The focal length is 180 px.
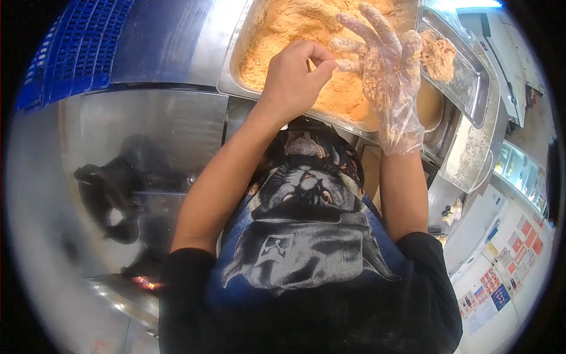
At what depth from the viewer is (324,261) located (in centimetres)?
11.8

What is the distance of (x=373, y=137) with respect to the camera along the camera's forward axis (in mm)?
311

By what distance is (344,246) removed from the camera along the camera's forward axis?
0.440 feet

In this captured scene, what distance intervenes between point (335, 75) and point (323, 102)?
0.08 metres

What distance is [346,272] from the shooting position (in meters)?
0.10

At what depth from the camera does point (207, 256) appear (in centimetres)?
22.7

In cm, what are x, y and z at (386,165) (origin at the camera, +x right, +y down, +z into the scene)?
(17.0, -2.7, 26.2)

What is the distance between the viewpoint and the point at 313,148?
0.33m

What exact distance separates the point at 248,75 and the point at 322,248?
0.31 meters

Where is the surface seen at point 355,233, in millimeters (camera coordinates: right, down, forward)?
(69, 50, 159)

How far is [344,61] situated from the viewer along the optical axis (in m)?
0.21

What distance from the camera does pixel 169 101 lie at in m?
1.16

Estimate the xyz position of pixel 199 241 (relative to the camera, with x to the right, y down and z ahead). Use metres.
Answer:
(-0.126, 0.089, 0.242)

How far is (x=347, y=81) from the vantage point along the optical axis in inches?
14.61
